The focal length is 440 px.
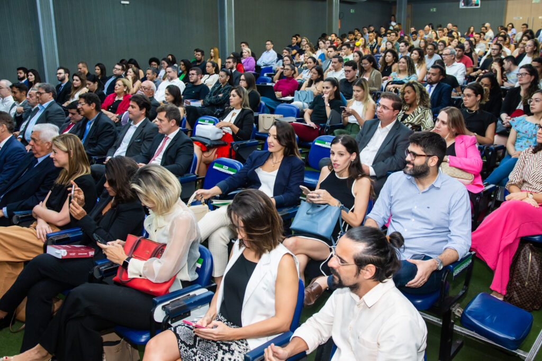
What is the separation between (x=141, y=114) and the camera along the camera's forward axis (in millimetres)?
4766

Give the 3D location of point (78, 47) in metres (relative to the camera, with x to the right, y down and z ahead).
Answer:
(-4.64, -3.20, 10.65)

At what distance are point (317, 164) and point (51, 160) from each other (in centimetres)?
236

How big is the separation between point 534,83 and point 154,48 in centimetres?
976

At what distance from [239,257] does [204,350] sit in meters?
0.44

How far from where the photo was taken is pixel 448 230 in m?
2.50

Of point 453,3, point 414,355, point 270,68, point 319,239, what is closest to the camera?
point 414,355

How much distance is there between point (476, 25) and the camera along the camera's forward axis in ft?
59.4

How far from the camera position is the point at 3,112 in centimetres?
433

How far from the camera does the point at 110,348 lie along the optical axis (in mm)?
2428

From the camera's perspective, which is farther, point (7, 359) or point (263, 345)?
point (7, 359)

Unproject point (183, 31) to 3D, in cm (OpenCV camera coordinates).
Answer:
(-246, -422, 1251)

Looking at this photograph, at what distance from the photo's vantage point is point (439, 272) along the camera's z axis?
2285mm

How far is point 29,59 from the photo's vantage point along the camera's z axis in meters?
10.0

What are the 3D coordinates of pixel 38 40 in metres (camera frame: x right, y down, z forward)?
(-5.00, -3.01, 9.52)

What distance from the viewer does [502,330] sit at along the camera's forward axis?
207cm

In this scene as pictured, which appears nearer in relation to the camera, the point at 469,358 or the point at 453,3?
the point at 469,358

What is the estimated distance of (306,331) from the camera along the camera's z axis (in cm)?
179

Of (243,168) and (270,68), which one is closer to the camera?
(243,168)

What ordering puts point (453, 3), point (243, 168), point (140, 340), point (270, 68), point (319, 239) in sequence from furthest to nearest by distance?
point (453, 3) > point (270, 68) > point (243, 168) > point (319, 239) > point (140, 340)

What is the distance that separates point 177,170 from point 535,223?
277 centimetres

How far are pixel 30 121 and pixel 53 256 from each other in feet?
13.0

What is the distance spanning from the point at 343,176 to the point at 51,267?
1.90 m
